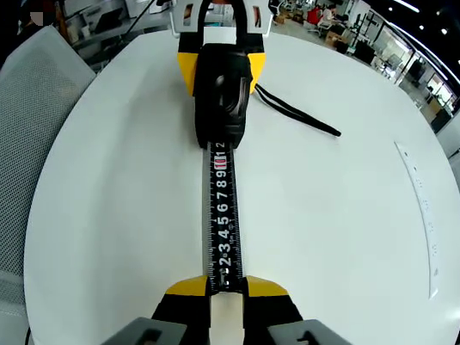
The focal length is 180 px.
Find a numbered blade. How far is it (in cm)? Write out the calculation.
Position in the image: (223, 239)
Edge pixels: (210, 218), (237, 218)
Apparent span = 237 - 210 = 27 px
True span ≈ 1.9 cm
Distance from the camera = focal length × true span / apparent span = 180 × 1.9 / 27 = 12.7 cm
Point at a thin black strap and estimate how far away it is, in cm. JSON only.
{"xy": [291, 112], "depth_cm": 20.5}
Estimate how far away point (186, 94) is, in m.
0.206
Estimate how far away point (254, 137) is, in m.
0.182
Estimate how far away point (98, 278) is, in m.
0.112
